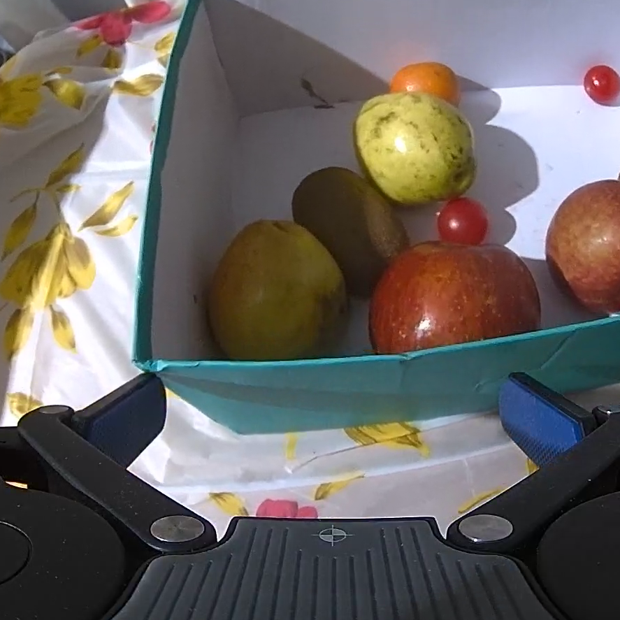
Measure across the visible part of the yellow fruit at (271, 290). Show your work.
Physical size ≈ 5.7 cm
Endpoints: (209, 290), (344, 290)
Size in pixels = 344 - 209 = 135 px
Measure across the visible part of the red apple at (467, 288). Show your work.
Physical size ≈ 6.5 cm
Endpoints: (369, 304), (533, 278)
Size in pixels = sqrt((533 - 369)^2 + (304 - 278)^2) = 166 px
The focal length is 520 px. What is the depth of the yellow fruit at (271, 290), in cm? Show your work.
Distance = focal length * physical size / size in pixels = 520 * 5.7 / 135 = 22.0 cm
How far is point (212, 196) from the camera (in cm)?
25.1
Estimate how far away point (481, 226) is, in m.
0.25
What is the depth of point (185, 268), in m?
0.20
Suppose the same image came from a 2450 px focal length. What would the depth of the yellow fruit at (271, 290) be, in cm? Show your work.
Distance = focal length * physical size / size in pixels = 2450 * 5.7 / 135 = 103.4 cm
